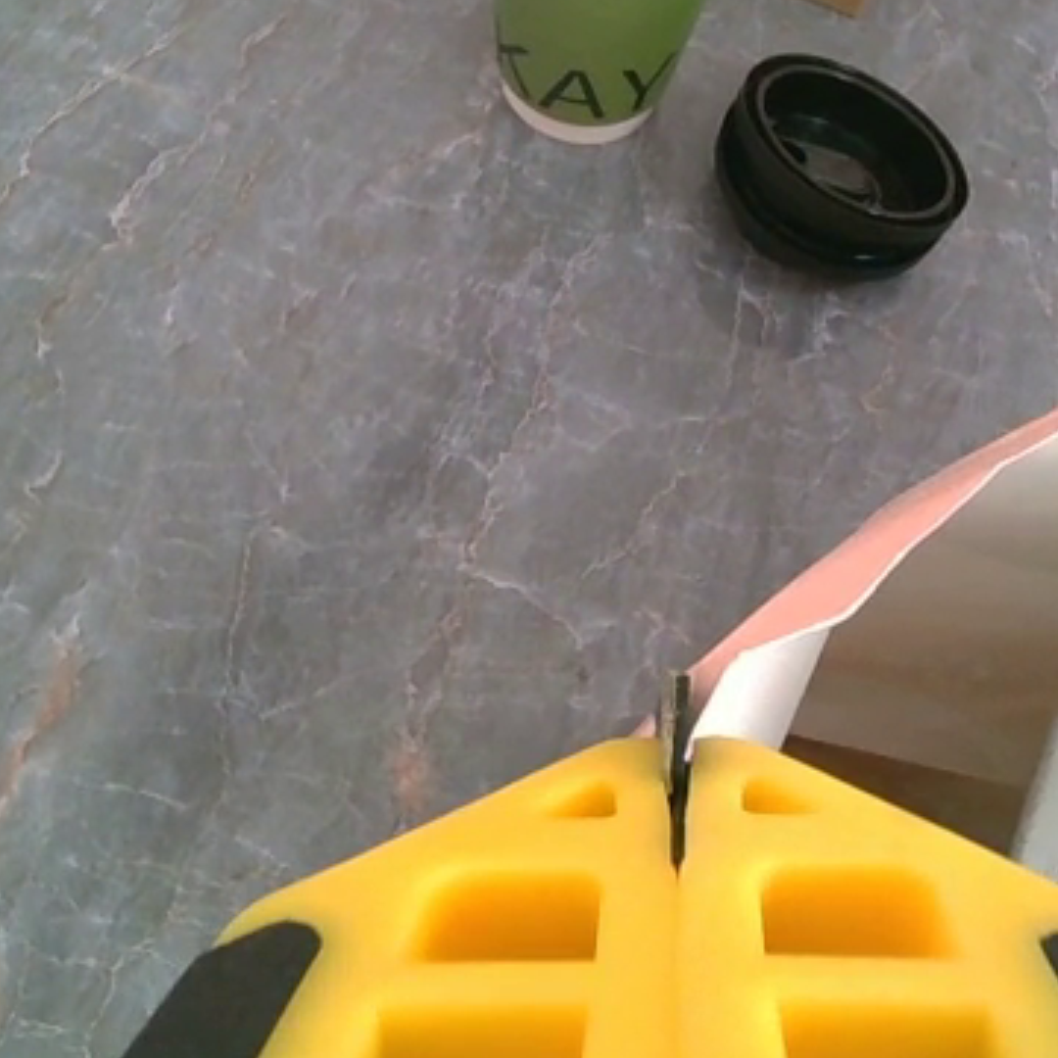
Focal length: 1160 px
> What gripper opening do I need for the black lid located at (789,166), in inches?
About 3.4 inches.
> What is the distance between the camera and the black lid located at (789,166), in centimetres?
Close to 38.6 centimetres.
